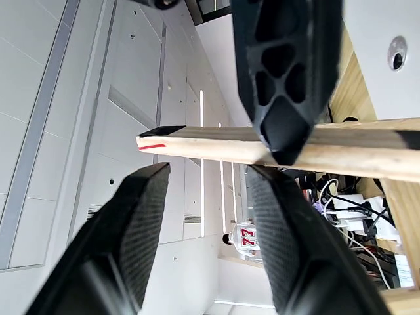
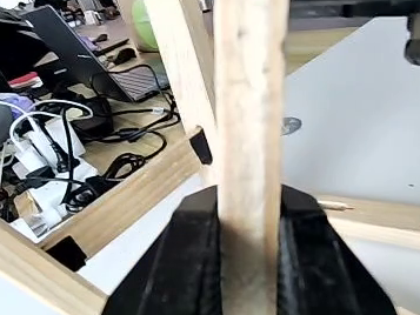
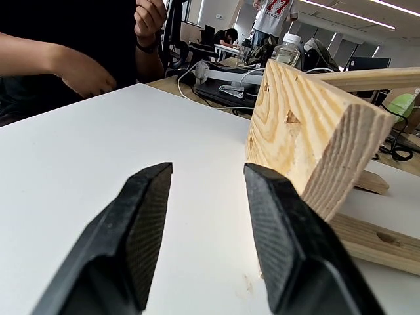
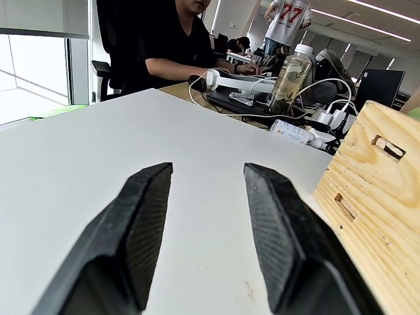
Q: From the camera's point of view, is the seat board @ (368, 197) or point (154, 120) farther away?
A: Point (154, 120)
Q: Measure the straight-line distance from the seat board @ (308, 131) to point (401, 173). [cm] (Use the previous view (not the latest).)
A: About 49.6cm
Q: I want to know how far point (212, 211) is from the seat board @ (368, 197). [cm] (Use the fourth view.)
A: About 17.7cm
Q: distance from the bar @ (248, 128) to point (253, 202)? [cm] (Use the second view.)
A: About 1.5cm
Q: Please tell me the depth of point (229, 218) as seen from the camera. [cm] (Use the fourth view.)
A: About 22.1cm
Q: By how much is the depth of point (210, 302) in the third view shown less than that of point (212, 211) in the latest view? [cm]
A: 8.1cm
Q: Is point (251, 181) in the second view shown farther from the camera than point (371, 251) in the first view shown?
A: No
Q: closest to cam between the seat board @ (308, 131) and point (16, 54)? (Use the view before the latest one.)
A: The seat board @ (308, 131)
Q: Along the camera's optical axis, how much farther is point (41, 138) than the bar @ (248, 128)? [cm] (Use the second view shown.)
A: About 52.1cm
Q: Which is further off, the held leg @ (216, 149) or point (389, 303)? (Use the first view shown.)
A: Point (389, 303)
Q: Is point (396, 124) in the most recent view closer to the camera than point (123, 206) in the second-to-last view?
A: No
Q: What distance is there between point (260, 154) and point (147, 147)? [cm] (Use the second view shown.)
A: About 61.0cm
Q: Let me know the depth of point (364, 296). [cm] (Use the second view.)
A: About 5.6cm
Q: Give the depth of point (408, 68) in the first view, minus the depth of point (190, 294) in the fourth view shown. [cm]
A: 17.4cm
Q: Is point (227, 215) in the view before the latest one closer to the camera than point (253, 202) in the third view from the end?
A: No
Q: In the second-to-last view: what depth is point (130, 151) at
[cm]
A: About 27.7cm
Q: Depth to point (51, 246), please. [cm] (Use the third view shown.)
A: About 14.9cm
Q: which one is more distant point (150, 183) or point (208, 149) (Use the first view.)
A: Point (208, 149)
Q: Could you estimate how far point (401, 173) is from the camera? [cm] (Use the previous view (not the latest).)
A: About 45.8cm
